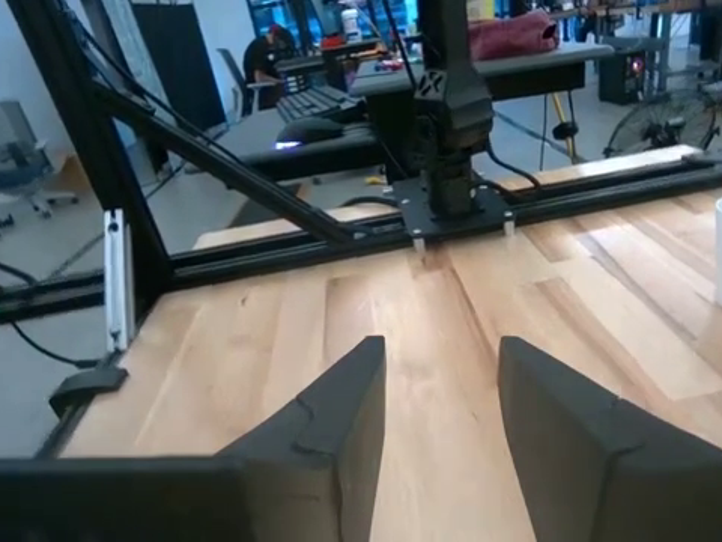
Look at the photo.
<question>Is it more than 900 centimetres from the camera to the surface at 15,176?</question>
<answer>nope</answer>
<question>Is it more than 35 centimetres from the camera to the surface at 191,330?</question>
<answer>yep</answer>
<question>Is it more than 40 centimetres from the camera to the surface at 193,252?</question>
<answer>yep</answer>
<question>Is it more than 40 centimetres from the camera to the surface at 500,167?</question>
<answer>yep</answer>
<question>Is it more than 20 centimetres from the camera to the surface at 89,426?</question>
<answer>yep</answer>
<question>Is it more than 32 centimetres from the camera to the surface at 292,341?</question>
<answer>yep</answer>
<question>distance from camera to the surface at 694,350?</question>
<answer>33.2 centimetres</answer>
